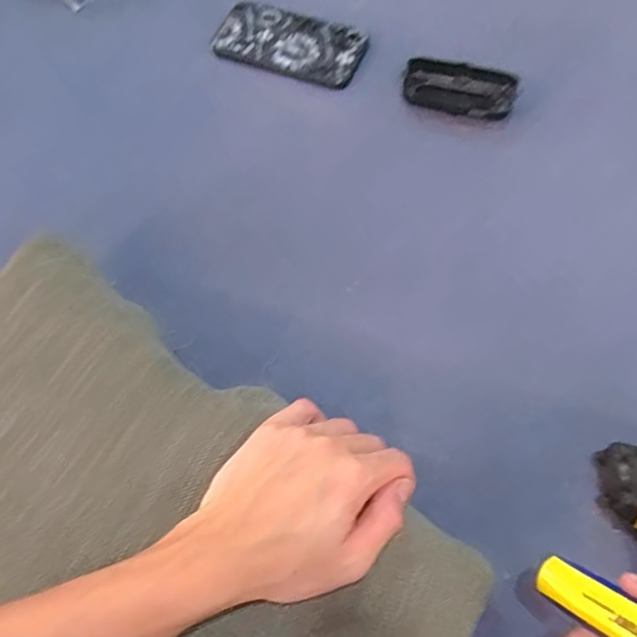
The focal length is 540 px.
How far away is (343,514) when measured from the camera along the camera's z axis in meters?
0.311

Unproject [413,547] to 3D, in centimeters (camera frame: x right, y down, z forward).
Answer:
(6.0, 14.5, 34.4)

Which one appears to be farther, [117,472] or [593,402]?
[593,402]

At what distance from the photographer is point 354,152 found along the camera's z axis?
50.9 centimetres

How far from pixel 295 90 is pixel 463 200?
208 millimetres

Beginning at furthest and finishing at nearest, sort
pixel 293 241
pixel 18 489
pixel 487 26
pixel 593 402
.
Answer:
pixel 487 26
pixel 293 241
pixel 593 402
pixel 18 489

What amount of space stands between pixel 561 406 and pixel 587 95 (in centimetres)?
33.0

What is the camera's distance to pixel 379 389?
1.408ft

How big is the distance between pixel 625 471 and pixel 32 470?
402 mm

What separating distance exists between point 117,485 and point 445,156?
40.3 centimetres

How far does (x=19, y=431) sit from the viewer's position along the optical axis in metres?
0.370

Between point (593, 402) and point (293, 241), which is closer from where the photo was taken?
point (593, 402)

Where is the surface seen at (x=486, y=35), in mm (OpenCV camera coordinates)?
(180, -304, 582)

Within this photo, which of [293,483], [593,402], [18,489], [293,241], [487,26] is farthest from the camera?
[487,26]

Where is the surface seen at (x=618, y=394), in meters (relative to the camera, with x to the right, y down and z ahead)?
(0.233, 0.059, 0.421)

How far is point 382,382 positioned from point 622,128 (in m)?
0.349

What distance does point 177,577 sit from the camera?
0.955ft

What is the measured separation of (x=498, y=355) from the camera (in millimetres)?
433

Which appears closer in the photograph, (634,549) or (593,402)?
(634,549)

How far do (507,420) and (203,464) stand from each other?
9.07 inches

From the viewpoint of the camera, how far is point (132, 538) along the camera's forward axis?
34.2 cm

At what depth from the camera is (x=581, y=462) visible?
40.5cm

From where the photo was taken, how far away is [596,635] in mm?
301
